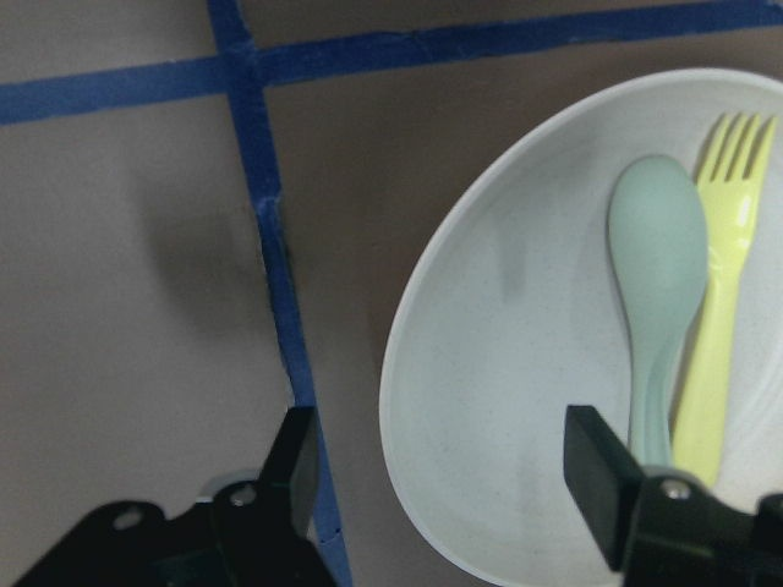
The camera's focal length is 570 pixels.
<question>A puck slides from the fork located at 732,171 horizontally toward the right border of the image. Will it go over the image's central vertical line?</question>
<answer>No</answer>
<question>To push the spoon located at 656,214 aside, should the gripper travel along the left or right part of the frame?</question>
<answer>Right</answer>
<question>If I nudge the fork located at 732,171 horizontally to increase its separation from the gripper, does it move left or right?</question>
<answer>Right</answer>
